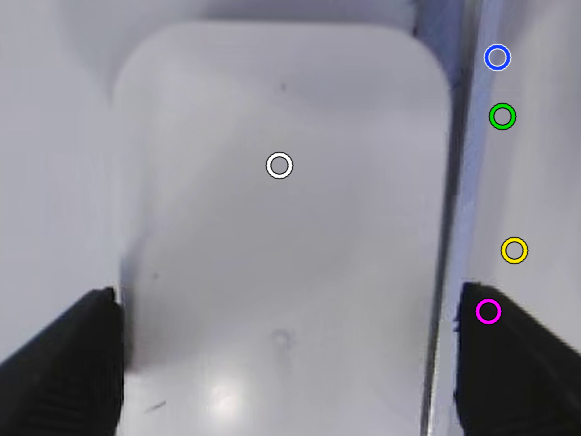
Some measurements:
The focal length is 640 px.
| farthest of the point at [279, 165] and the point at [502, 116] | The point at [502, 116] |
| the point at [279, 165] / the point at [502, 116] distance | 69 mm |
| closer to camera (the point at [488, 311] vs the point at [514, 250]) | The point at [488, 311] |
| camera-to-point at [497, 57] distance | 154 mm |
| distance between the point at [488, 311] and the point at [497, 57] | 73 mm |
